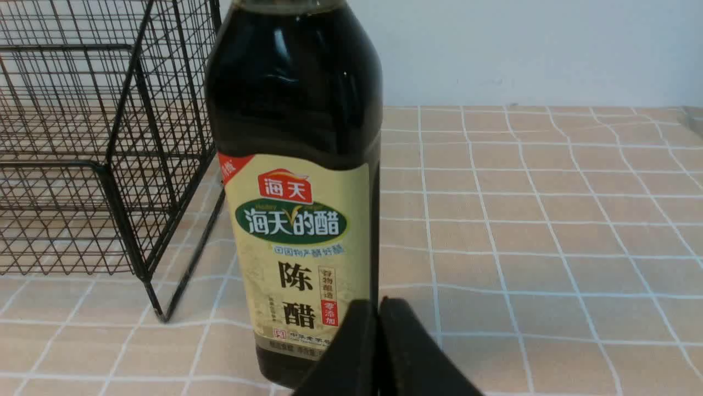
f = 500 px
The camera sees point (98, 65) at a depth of 57.9 cm.
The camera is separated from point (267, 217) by 19.5 cm.
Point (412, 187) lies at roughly 45.2 cm from the camera.
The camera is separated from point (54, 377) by 28.8 cm.
